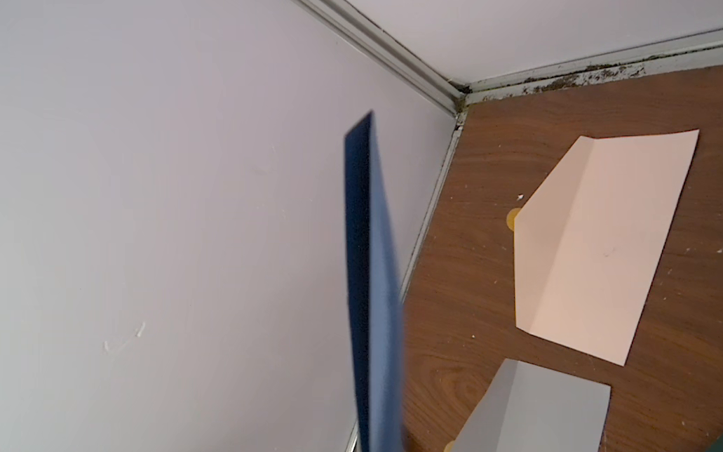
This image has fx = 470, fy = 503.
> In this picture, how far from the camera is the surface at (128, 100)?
587 mm.
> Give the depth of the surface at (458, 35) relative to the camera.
685 mm.
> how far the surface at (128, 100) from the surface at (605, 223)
579 mm.
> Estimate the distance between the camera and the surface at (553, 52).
657 mm.
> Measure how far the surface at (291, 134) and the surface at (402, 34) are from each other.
209 mm.
